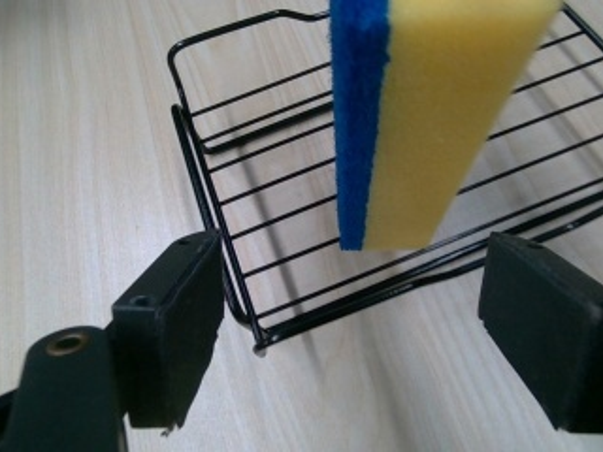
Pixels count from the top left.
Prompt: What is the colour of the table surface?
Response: Pale, light wood

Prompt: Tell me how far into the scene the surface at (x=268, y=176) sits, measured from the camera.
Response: 22.2 centimetres.

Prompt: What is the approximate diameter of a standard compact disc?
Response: About 12 centimetres

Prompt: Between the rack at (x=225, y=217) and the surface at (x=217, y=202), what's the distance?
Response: 0.9 centimetres.

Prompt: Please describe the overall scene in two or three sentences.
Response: A yellow and blue sponge is seen above a black wire rack, which rests on a light wood-grain surface. Two dark gripper fingers are visible at the left and right of the view, on either side of the sponge.

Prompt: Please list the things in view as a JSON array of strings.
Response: ["sponge", "wire rack", "gripper fingers", "table surface"]

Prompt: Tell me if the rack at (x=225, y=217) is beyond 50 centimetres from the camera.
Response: No.

